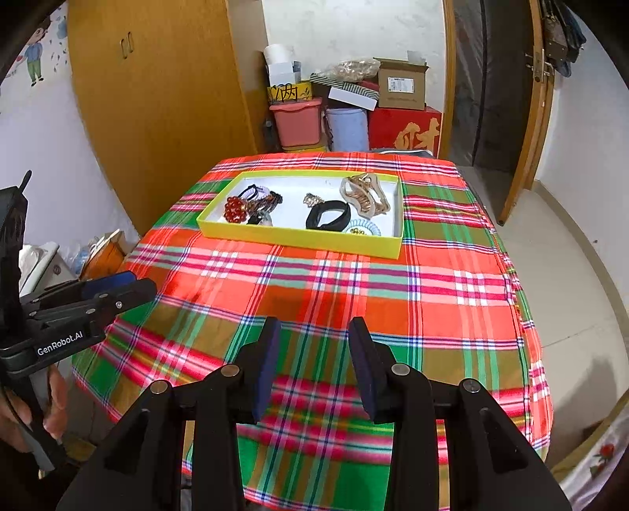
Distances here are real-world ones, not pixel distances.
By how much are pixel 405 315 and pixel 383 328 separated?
0.027 m

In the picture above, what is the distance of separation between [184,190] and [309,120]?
62.5 cm

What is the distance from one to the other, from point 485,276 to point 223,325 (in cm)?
30.2

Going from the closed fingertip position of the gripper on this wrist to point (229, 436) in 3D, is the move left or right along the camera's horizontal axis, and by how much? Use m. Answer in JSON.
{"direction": "left", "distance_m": 0.023}

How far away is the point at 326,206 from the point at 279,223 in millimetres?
70

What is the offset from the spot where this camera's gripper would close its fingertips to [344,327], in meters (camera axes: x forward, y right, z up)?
(0.094, 0.029, -0.024)

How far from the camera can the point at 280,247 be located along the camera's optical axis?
0.309 m

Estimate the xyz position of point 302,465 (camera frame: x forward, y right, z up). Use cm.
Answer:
(13.7, -0.8, -15.4)

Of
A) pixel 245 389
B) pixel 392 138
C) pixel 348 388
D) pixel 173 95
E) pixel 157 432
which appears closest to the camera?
pixel 157 432

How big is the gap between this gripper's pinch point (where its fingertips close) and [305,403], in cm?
9.1

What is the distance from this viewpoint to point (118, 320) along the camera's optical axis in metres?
0.247

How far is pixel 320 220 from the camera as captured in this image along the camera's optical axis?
33.5 cm

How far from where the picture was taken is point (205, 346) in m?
0.221

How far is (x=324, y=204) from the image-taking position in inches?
13.01

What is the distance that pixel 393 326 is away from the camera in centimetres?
21.7

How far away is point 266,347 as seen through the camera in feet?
0.313

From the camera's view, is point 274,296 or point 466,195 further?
point 466,195

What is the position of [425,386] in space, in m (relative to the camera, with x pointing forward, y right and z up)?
(0.066, 0.037, -0.041)

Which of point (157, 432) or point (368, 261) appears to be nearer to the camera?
point (157, 432)

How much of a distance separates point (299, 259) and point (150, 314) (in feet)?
0.675

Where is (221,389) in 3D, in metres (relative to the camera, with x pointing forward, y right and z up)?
(0.068, -0.030, -0.041)

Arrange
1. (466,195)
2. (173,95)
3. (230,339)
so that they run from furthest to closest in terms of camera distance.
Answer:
(173,95)
(466,195)
(230,339)

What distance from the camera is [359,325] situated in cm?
11.0

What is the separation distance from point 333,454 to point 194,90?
0.966 meters

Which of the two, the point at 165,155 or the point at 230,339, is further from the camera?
the point at 165,155

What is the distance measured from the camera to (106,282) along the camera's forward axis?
6.04 inches

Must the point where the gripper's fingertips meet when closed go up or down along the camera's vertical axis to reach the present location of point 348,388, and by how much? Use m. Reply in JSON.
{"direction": "down", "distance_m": 0.067}
